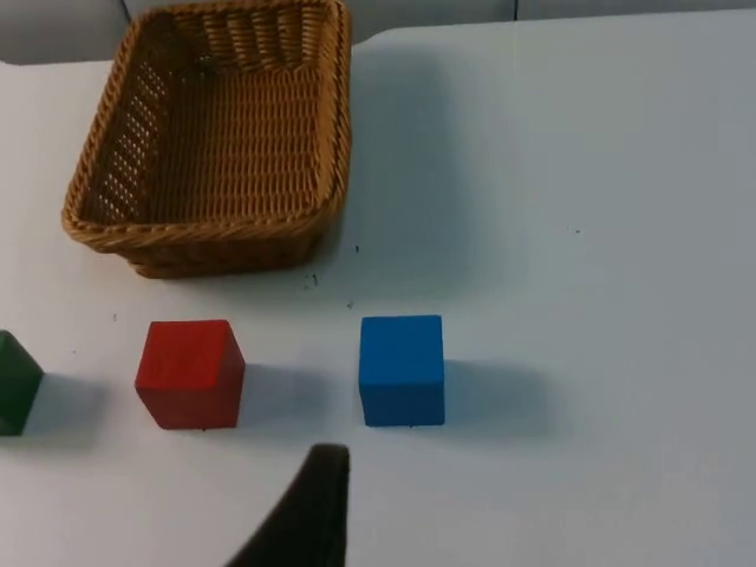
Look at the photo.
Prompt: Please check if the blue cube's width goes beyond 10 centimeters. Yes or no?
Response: no

